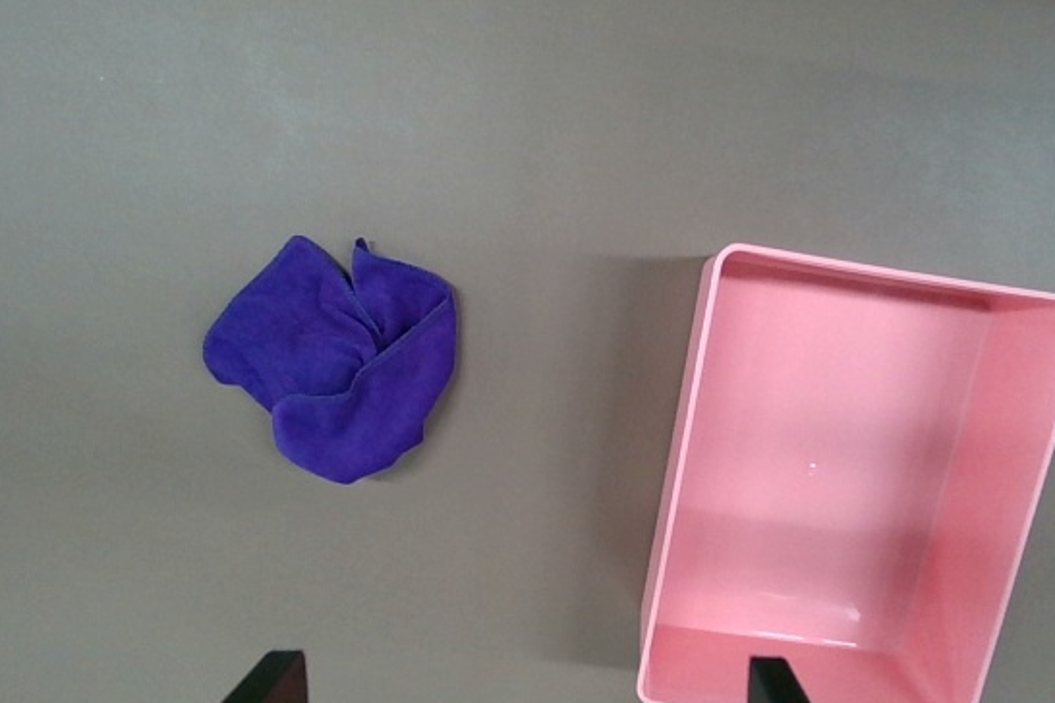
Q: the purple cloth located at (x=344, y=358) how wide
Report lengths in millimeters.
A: 162 millimeters
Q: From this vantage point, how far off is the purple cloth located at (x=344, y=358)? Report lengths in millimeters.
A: 545 millimeters
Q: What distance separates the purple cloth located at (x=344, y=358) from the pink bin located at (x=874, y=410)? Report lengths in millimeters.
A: 404 millimeters
